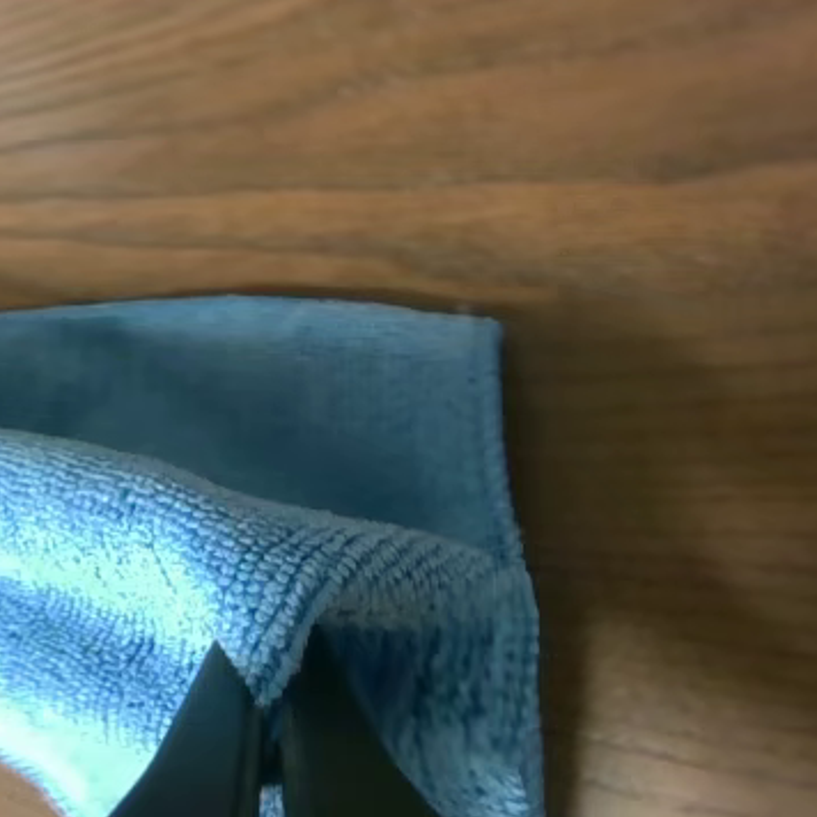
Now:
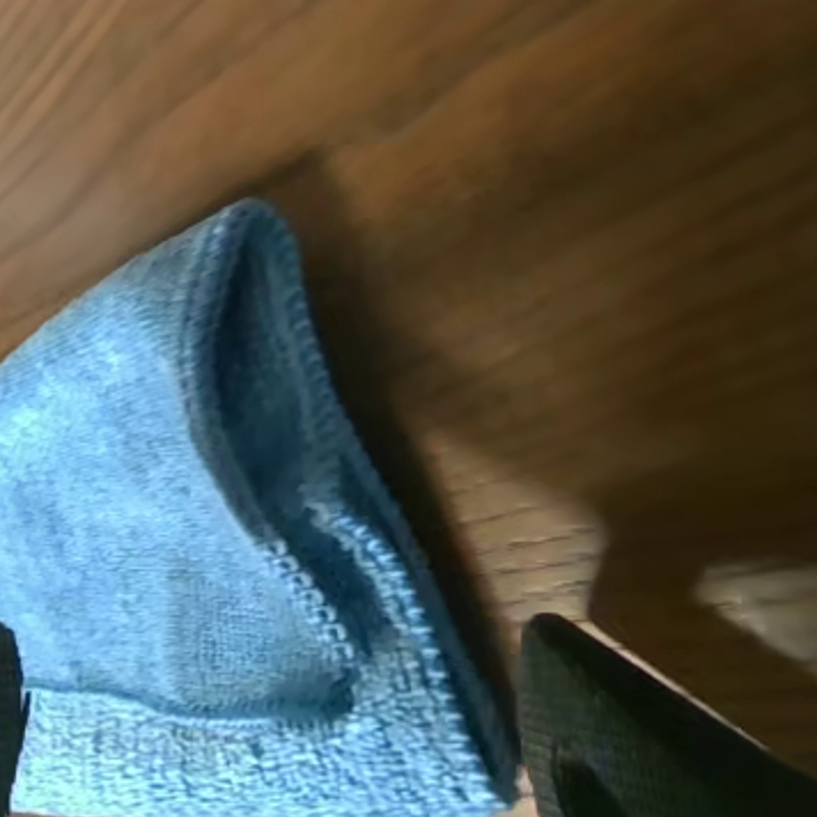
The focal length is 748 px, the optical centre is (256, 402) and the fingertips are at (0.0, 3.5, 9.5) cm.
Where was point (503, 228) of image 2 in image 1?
[735, 298]
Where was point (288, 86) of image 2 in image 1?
[560, 107]
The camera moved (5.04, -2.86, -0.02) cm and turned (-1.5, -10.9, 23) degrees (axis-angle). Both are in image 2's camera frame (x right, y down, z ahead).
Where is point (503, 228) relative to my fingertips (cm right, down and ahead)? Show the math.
Same point in image 1: (735, 298)
Lens distortion: small
With the camera's turn undone = (735, 298) rotated by (1.5, 10.9, -23) degrees = (866, 22)
Shift in x = 866 - 503 = 363 px
Pixels from centre = 866 - 256 = 610 px
Depth = (focal length * move right - pixels from centre * move ahead) / shift = (748 * 5.04 - 610 * (-0.02)) / 363 = (3769.92 - (-12.2)) / 363 = 3782.12 / 363 = 10.4 cm
Right of the camera = (x - centre x) * depth / focal length = (503 - 256) * 10.4 / 748 = 3.4 cm
Down from the camera = (y - centre y) * depth / focal length = (228 - 402) * 10.4 / 748 = -2.4 cm
Offset = (right, down, depth) - fingertips = (3.4, -2.4, 10.4) - (0.0, 3.5, 9.5) = (3.4, -5.9, 0.9) cm
Would closing now pinch that exact spot? no
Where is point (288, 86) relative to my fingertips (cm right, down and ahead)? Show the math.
Same point in image 1: (560, 107)
Lens distortion: small
With the camera's turn undone = (560, 107) rotated by (1.5, 10.9, -23) degrees = (578, -77)
Shift in x = 578 - 288 = 290 px
Pixels from centre = 578 - 256 = 322 px
Depth = (focal length * move right - pixels from centre * move ahead) / shift = (748 * 5.04 - 322 * (-0.02)) / 290 = (3769.92 - (-6.44)) / 290 = 3776.36 / 290 = 13.0 cm
Right of the camera = (x - centre x) * depth / focal length = (288 - 256) * 13.0 / 748 = 0.6 cm
Down from the camera = (y - centre y) * depth / focal length = (86 - 402) * 13.0 / 748 = -5.5 cm
Offset = (right, down, depth) - fingertips = (0.6, -5.5, 13.0) - (0.0, 3.5, 9.5) = (0.6, -9.0, 3.5) cm
Would closing now pinch that exact spot? no
